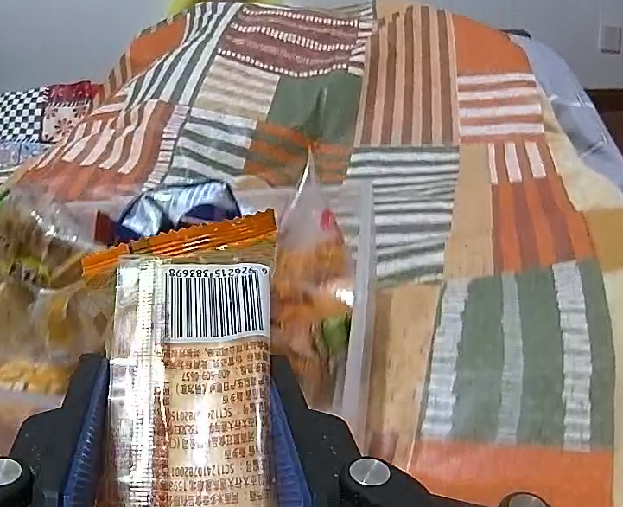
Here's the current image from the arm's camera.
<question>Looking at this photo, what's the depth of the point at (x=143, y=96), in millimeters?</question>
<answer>It's roughly 612mm from the lens.</answer>
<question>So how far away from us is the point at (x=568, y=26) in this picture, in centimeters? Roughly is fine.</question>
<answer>Maybe 148cm.</answer>
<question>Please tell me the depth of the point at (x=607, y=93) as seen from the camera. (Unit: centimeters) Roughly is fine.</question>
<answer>About 160cm from the camera.</answer>
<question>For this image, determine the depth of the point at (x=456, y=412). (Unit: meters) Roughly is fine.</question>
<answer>Roughly 0.25m from the viewpoint.</answer>
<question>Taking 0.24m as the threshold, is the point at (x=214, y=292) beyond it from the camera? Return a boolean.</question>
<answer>false</answer>
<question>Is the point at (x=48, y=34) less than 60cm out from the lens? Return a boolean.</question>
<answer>false</answer>
